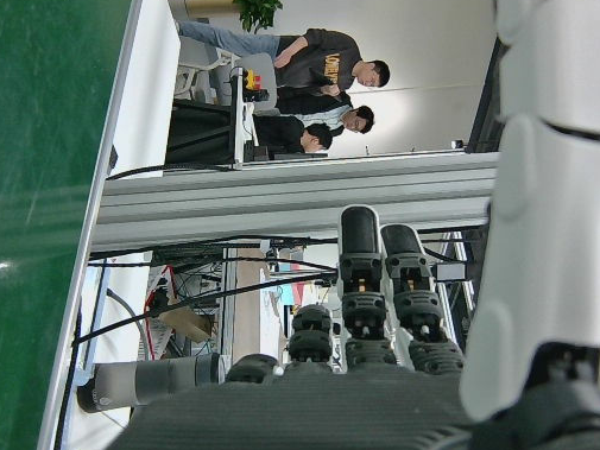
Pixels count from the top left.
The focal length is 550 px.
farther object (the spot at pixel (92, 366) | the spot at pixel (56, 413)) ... the spot at pixel (92, 366)
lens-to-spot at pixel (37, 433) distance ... 24.9 cm
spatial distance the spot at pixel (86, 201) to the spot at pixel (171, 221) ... 16.5 cm
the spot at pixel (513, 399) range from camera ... 6.8 cm
